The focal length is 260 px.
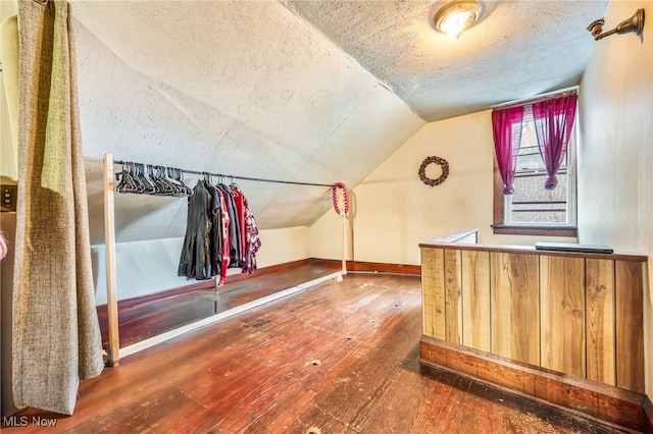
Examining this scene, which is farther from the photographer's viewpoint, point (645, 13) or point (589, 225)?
point (589, 225)

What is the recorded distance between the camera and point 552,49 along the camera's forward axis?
2.27 m

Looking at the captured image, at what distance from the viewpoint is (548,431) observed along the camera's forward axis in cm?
121

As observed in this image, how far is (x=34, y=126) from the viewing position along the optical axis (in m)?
1.27

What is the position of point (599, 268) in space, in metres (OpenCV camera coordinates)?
(1.36, 0.26, 1.28)

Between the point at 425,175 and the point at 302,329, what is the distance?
120 inches

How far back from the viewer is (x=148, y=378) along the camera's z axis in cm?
166

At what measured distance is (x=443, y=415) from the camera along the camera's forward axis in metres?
1.33

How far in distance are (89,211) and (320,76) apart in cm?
246

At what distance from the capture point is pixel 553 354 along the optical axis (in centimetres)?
140

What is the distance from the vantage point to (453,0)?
1688 mm

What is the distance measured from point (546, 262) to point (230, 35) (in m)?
2.41

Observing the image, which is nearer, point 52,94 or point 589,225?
point 52,94

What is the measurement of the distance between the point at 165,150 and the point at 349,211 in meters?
3.23

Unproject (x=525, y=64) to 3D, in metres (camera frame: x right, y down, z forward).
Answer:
(1.95, -1.49, 2.50)

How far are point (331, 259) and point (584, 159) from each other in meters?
3.92

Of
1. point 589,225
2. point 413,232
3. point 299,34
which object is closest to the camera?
point 299,34

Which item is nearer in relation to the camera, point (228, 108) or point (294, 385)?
point (294, 385)

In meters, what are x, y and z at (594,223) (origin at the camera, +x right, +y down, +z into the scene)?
(2.44, 0.06, 2.33)

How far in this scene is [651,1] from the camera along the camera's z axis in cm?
113

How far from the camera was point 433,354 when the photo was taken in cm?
178

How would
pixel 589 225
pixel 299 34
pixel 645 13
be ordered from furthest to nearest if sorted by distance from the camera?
1. pixel 589 225
2. pixel 299 34
3. pixel 645 13

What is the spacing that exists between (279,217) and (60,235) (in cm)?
317
